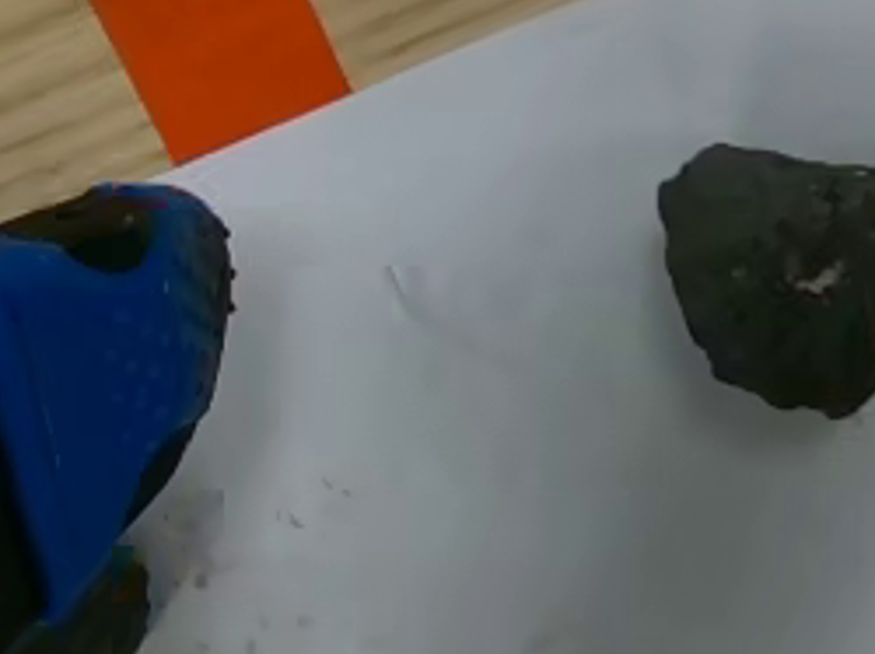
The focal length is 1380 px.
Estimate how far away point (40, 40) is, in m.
0.14
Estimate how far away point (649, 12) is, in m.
0.13
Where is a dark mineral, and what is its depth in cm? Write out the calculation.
Location: (799, 260)
Edges: (774, 403), (809, 161)
Size in the image = √((809 - 774)² + (403 - 161)²) = 245 px
Actual size ≈ 2.3 cm
Distance = focal length × actual size / size in the image = 1380 × 2.3 / 245 = 13.0 cm
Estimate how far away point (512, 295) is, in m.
0.14
